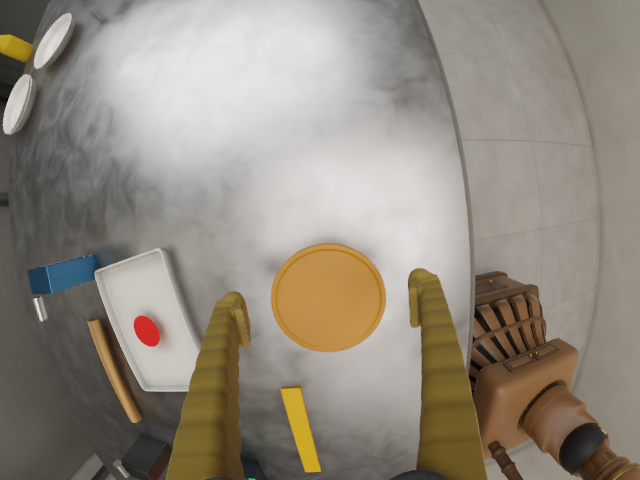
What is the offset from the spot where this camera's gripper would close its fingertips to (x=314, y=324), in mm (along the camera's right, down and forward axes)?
(-12, 37, 54)

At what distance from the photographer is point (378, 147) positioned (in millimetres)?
305

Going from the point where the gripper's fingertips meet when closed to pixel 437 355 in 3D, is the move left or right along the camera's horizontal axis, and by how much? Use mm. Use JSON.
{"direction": "right", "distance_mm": 43}

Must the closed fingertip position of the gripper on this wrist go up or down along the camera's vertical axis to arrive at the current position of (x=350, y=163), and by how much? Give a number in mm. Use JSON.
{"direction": "up", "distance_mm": 147}

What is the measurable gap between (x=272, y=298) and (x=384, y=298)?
0.120 meters

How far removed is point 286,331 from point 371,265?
0.386ft

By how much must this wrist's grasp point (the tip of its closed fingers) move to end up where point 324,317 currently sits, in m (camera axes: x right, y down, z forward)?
(-0.001, 0.029, 0.052)

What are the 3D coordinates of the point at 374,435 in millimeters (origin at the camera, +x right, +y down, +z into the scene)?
(90, 324, 352)

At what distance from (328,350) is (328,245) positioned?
0.393ft

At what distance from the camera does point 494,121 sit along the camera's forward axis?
1.081 meters

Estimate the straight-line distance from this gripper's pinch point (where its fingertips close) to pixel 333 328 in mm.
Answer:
69

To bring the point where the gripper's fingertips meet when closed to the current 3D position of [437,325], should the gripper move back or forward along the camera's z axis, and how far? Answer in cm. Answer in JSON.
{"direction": "back", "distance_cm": 10.3}

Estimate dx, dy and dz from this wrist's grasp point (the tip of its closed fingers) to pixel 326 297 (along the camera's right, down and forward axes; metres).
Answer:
(0.001, 0.006, 0.050)

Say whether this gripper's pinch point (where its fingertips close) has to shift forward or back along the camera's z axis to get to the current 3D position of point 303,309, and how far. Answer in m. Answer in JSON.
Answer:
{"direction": "forward", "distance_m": 0.052}

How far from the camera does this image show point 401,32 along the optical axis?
0.284 meters

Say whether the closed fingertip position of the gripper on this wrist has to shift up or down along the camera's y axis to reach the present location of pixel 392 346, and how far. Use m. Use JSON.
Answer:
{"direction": "down", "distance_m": 0.090}

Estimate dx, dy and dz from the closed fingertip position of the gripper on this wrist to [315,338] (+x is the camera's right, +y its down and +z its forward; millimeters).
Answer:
(-11, 55, 56)

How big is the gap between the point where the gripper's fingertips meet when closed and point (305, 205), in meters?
0.132

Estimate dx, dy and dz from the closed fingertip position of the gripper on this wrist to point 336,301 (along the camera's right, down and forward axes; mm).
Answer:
(11, 10, 50)

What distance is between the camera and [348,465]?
0.363 metres
